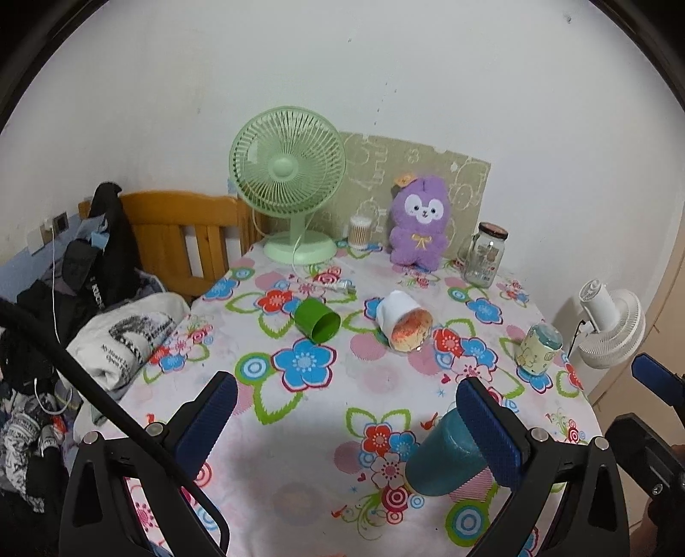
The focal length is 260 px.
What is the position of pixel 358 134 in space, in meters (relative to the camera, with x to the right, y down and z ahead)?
(0.032, -0.397, 0.545)

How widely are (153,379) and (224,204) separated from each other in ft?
1.709

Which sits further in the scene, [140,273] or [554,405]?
[140,273]

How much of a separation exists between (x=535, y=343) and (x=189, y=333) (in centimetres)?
53.7

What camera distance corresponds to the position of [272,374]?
1.046 ft

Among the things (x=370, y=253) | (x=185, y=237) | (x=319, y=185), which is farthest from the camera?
(x=185, y=237)

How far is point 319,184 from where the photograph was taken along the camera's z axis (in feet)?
1.451

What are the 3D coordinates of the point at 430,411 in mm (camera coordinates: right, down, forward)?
(106, 138, 292)

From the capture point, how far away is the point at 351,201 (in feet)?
2.111

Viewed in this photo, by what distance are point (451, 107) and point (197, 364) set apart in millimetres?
732

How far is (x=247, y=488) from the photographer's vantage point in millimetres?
194

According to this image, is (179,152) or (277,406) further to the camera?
(179,152)

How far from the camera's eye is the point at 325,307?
36.8cm

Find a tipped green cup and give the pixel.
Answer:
(319, 321)

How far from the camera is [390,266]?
599 millimetres

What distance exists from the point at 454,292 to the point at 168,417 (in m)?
0.557

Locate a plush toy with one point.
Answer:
(421, 225)

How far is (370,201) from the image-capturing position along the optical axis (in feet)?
2.091

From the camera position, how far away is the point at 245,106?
1.689ft

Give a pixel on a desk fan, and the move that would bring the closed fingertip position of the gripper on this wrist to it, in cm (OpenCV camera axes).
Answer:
[289, 180], offset (-9.7, -24.2, 29.2)
